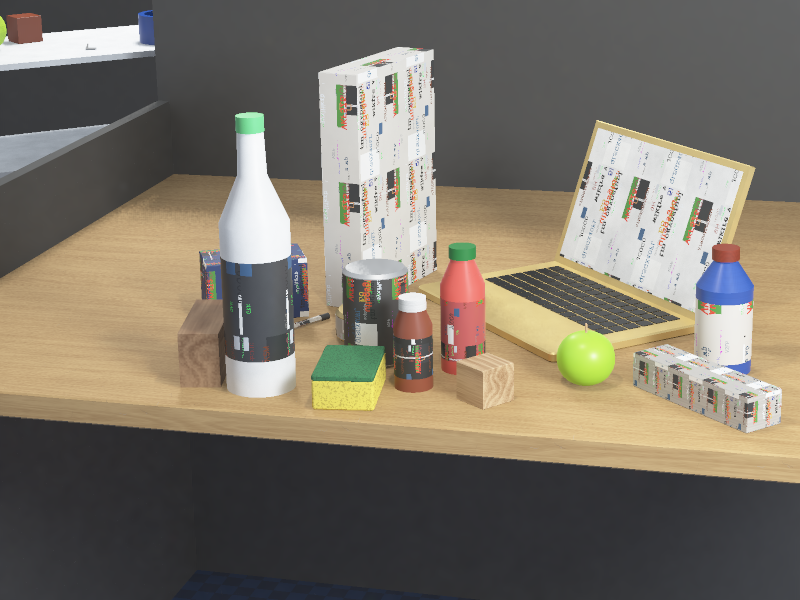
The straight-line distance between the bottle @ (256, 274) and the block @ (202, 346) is 12 centimetres.
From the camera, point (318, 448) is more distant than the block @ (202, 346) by 107 centimetres.
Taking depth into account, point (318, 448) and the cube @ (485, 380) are 118 centimetres apart.
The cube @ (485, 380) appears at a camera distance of 189 centimetres.
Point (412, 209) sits 232 centimetres from the camera.
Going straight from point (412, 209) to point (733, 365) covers 52 centimetres.
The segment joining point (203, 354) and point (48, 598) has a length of 79 centimetres.
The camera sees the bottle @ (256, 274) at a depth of 191 centimetres.
